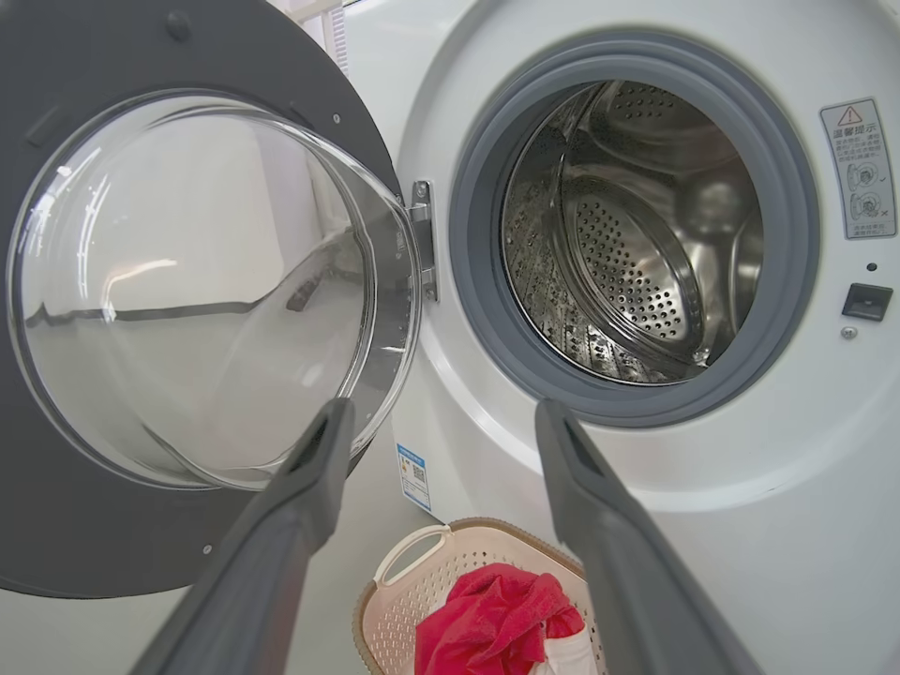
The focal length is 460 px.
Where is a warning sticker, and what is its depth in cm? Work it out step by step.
Position in the image: (853, 118)
Opposite edges: (848, 103), (875, 237)
Size in pixels = √((875 - 848)² + (237 - 103)²) = 137 px
Real size ≈ 8.2 cm
Distance = focal length × real size / size in pixels = 460 × 8.2 / 137 = 27.5 cm
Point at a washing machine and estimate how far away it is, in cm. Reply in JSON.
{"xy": [644, 212], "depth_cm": 69.4}
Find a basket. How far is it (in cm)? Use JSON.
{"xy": [478, 540], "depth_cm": 56.7}
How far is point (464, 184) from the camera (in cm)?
48.5
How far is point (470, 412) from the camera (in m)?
0.581
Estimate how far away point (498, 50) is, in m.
0.402
